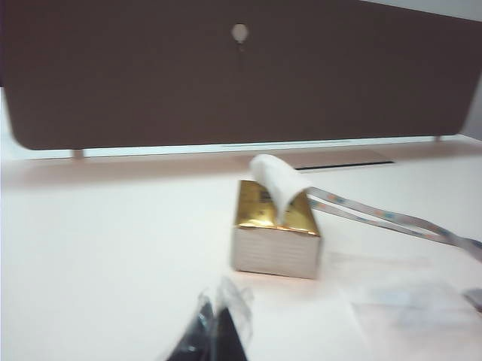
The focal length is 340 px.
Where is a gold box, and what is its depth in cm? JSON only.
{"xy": [266, 246], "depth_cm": 37.4}
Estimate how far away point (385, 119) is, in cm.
92.3
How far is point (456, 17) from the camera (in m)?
0.88
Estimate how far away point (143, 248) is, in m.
0.41
